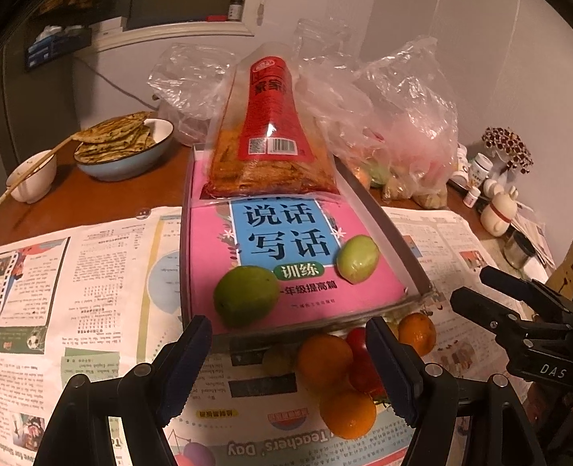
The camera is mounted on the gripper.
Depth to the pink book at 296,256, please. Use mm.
approximately 252 millimetres
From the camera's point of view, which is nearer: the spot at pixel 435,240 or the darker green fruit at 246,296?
the darker green fruit at 246,296
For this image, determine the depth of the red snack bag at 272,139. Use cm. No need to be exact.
approximately 29 centimetres
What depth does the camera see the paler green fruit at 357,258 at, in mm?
approximately 219 millimetres
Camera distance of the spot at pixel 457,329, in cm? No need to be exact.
approximately 22 centimetres
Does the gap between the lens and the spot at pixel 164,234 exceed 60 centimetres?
no
